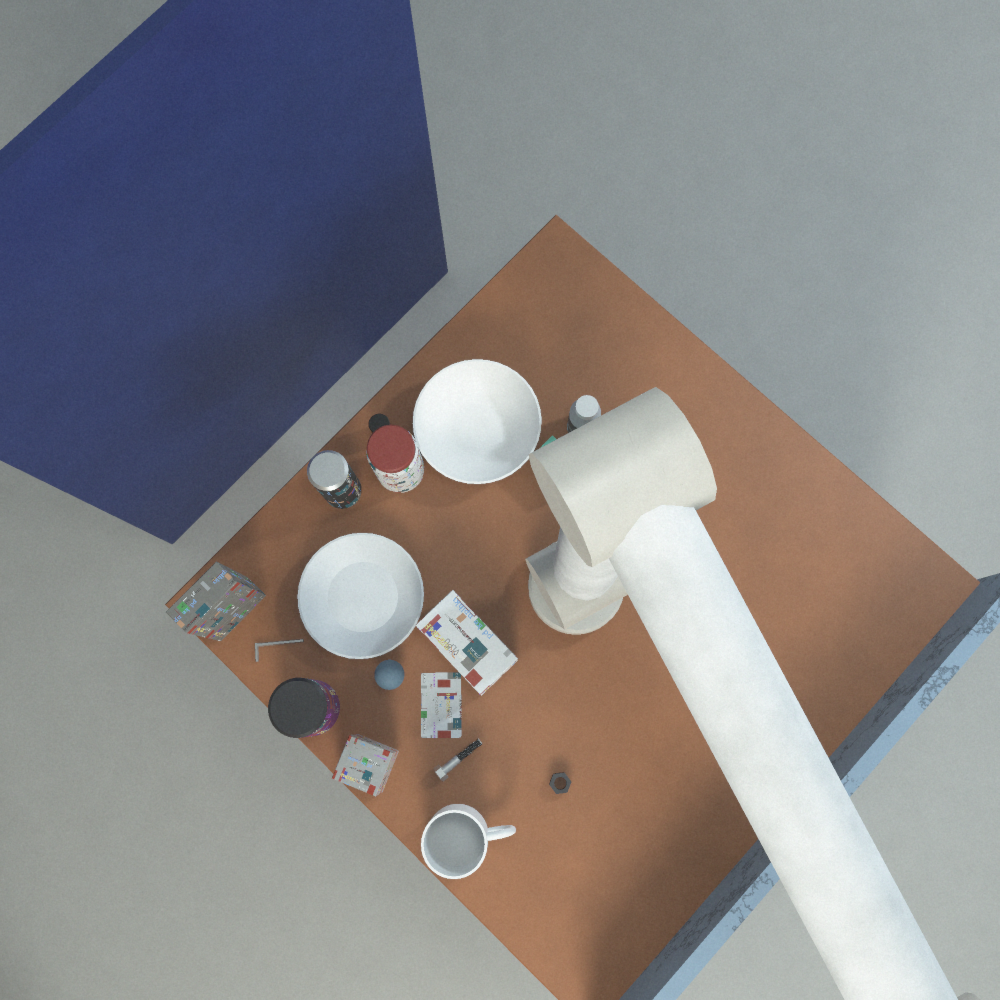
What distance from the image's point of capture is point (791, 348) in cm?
225.3

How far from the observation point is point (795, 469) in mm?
1500

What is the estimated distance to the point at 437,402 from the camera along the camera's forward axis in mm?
1504

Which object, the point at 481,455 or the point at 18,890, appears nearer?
the point at 481,455

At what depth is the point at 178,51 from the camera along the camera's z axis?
113.9cm

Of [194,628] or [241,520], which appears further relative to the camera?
[241,520]

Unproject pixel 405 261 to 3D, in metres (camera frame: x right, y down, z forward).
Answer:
(-0.181, -0.457, 2.062)

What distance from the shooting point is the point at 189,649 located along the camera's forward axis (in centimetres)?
214.4

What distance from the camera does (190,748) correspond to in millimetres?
2107

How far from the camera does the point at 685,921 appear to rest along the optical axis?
1.387 metres

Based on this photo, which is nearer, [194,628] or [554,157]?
[194,628]

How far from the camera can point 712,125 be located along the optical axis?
2.352 metres

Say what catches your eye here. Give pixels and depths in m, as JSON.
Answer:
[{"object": "can", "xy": [334, 479], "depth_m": 1.366}, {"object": "jar", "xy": [395, 458], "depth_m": 1.373}]

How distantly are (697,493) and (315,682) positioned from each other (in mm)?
718

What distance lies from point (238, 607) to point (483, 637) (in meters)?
0.323

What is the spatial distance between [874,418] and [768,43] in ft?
2.888

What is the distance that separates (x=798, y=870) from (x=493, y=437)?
2.758 feet

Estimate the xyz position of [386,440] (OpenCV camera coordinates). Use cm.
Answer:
(-14.5, -7.6, 137.8)
